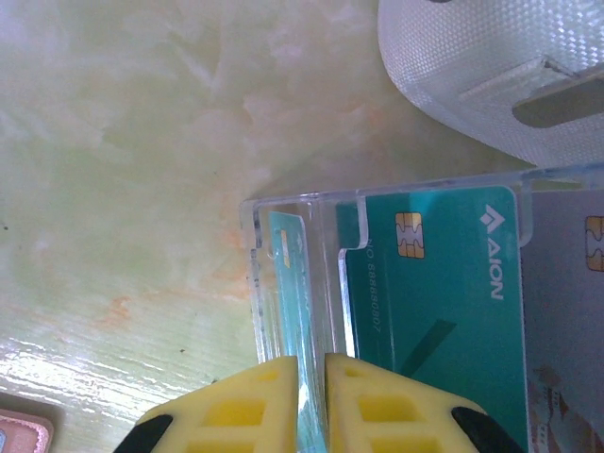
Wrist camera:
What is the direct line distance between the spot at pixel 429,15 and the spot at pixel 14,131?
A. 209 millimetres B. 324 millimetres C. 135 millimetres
C.
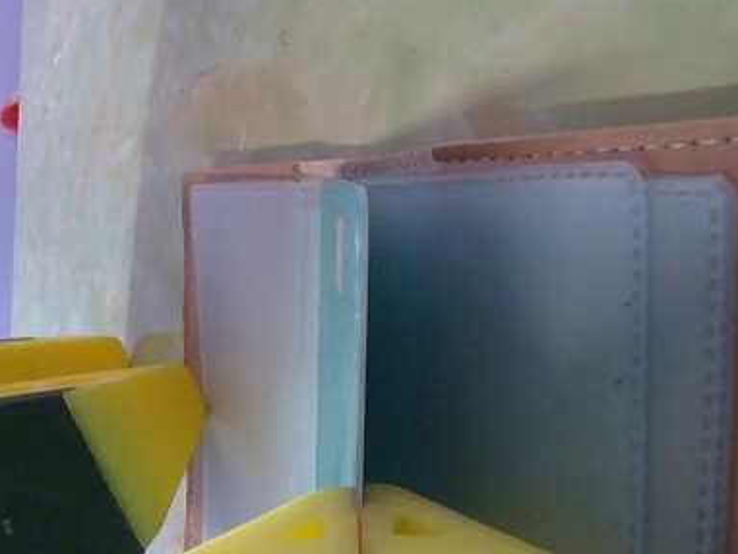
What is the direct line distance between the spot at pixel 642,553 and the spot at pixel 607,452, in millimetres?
11 millimetres.
